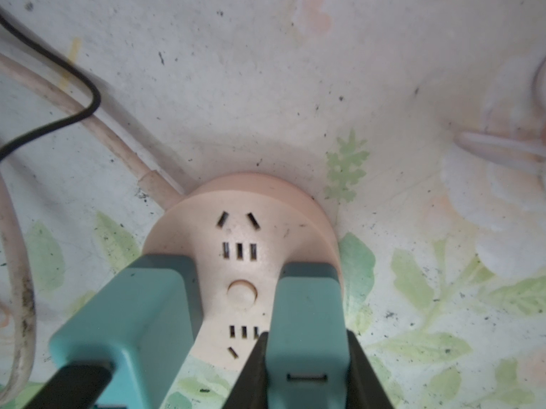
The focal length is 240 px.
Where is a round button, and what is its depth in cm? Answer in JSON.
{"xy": [241, 289], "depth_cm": 11.1}
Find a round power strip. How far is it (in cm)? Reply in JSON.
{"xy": [248, 224], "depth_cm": 10.4}
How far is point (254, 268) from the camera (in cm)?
10.9
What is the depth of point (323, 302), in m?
0.087
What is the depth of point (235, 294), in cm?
11.2
